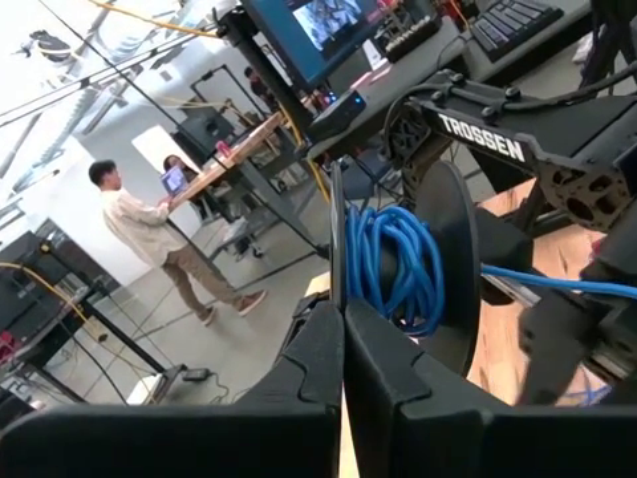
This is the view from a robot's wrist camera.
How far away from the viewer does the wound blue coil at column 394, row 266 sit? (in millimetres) ~141 millimetres.
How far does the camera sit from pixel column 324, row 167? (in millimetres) ~1209 millimetres.
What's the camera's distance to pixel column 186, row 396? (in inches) ~112.9 inches.
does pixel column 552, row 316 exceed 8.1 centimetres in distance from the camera Yes.
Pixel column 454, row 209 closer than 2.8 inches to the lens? No.
